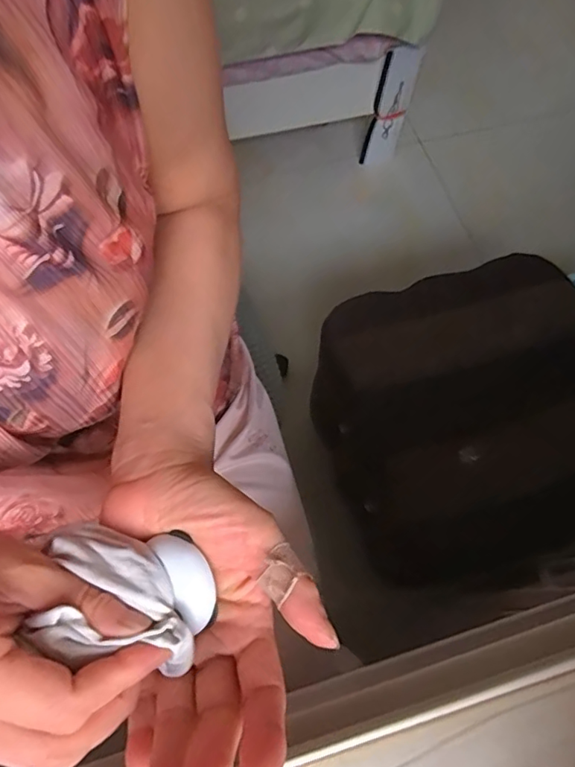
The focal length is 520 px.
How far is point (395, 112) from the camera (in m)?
1.18
